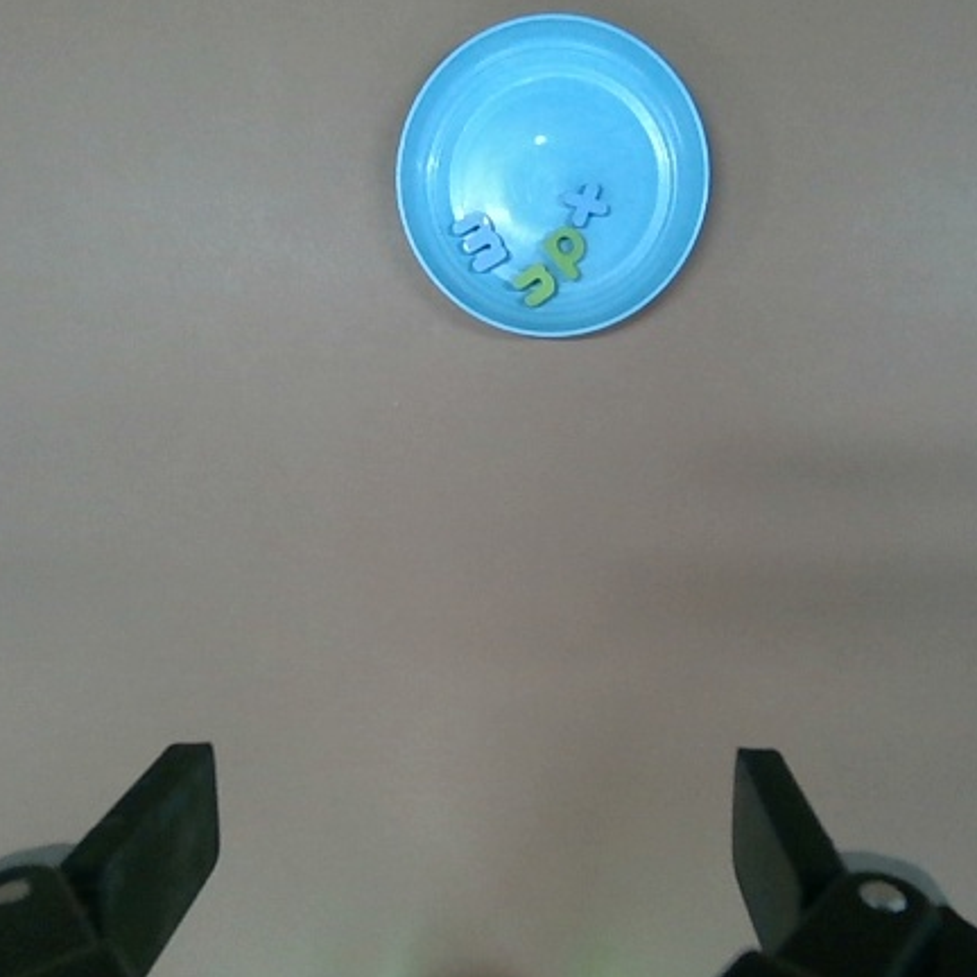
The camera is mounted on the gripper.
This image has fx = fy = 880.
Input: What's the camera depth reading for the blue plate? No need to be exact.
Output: 57 centimeters
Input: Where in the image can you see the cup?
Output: I don't see the cup anywhere in the frame.
